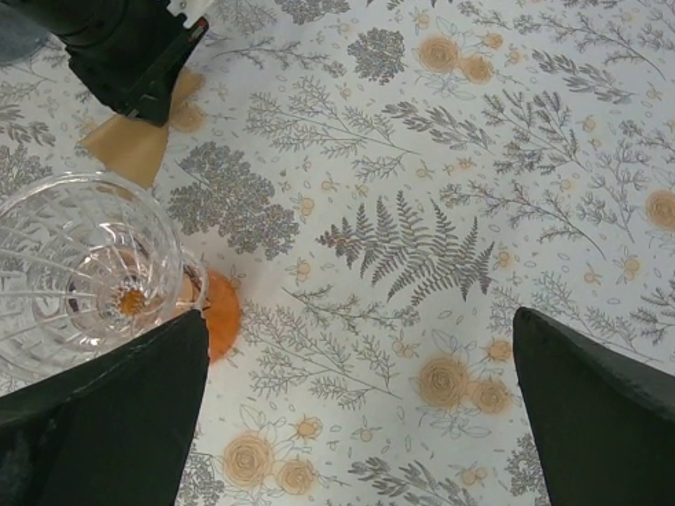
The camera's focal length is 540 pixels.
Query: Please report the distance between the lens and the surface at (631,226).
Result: 48.0 centimeters
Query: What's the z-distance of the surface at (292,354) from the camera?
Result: 45.7 centimeters
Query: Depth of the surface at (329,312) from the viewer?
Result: 46.5 centimeters
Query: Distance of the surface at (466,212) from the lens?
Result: 48.5 centimeters
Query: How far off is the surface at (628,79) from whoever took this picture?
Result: 51.7 centimeters
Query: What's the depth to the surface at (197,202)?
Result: 49.1 centimeters
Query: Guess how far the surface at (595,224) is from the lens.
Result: 48.1 centimeters
